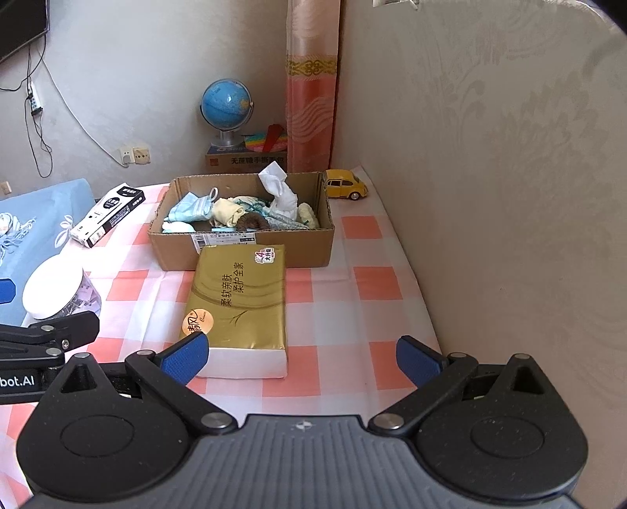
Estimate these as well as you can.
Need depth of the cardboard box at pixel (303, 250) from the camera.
35.1 centimetres

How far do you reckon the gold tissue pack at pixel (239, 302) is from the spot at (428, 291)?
23.0 centimetres

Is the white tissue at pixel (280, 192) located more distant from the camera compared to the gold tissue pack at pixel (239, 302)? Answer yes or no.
yes

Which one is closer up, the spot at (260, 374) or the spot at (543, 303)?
the spot at (543, 303)

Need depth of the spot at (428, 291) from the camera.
34.3 centimetres

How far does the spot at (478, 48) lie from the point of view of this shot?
18.1 centimetres

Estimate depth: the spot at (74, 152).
109.0 centimetres

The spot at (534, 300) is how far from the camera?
16.9 centimetres

